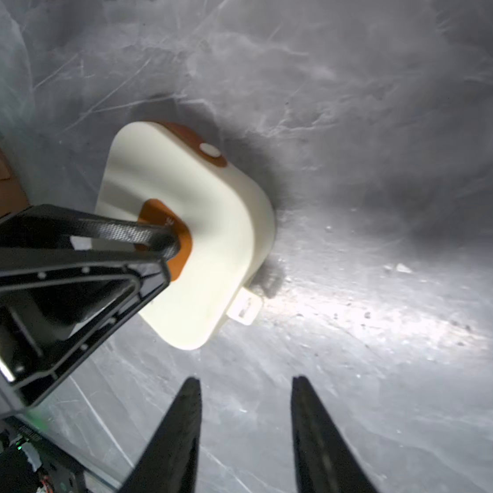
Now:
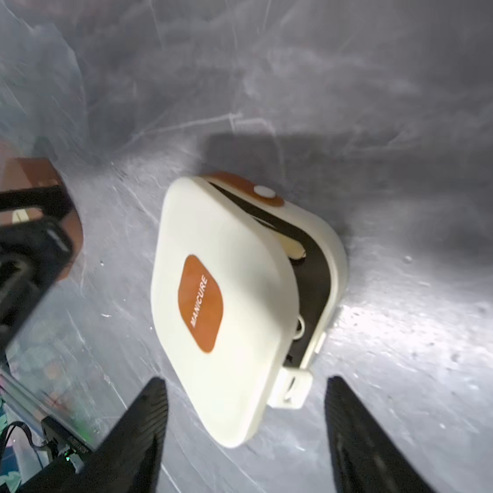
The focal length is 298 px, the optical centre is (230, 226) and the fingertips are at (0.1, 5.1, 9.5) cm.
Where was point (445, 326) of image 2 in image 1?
[359, 287]
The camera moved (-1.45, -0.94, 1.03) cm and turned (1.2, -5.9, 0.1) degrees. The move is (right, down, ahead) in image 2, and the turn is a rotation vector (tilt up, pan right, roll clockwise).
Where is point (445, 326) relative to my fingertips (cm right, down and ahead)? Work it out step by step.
Same point in image 1: (359, 287)
Lens distortion: small
Corrected for the turn = (359, 287) rotated by (-1.2, 5.9, -0.1) degrees = (398, 297)
Disparity in x = 398 - 445 = -47 px
Pixels from centre = 398 - 230 = 168 px
Depth = (focal length * move right - pixels from centre * move ahead) / disparity = (298 * (-1.45) - 168 * 1.03) / (-47) = (-432.1 - 173.04) / (-47) = -605.14 / (-47) = 12.9 cm
Right of the camera ~ 9.3 cm
Down from the camera ~ 4.0 cm
Offset = (right, down, depth) - fingertips = (9.3, 4.0, 12.9) - (0.1, 5.1, 9.5) = (9.2, -1.1, 3.4) cm
Would the fingertips close on that exact spot? no
